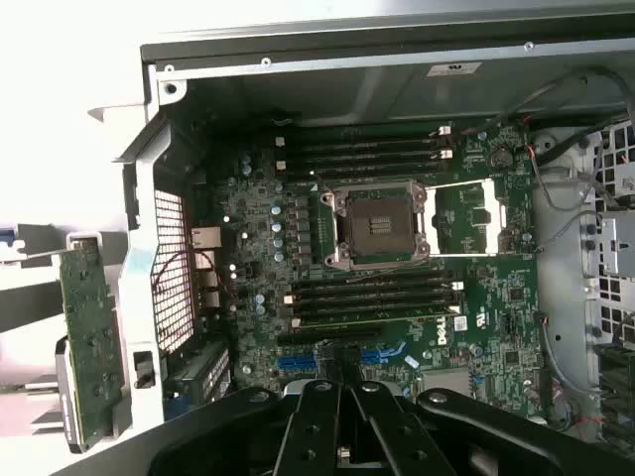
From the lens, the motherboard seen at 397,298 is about 35.2cm away.
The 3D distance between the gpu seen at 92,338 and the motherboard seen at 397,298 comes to 25.6cm.
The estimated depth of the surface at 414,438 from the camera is 8.2cm.
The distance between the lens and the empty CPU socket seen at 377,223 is 35.1cm.
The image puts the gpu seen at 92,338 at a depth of 30.8cm.
